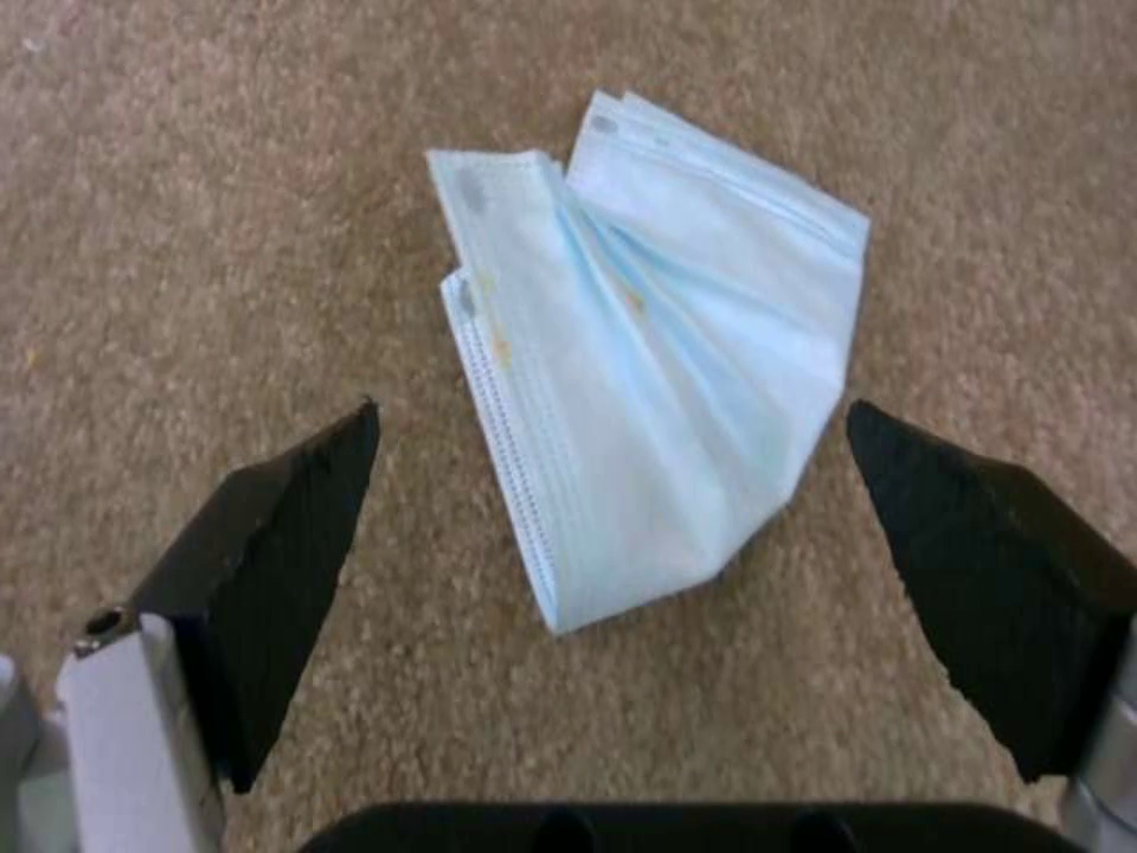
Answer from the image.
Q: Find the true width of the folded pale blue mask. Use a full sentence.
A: Side to side, the width of the folded pale blue mask is about 11.2 cm.
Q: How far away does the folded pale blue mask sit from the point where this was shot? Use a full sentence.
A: From the viewpoint of this photo, the folded pale blue mask is 14.3 cm away.
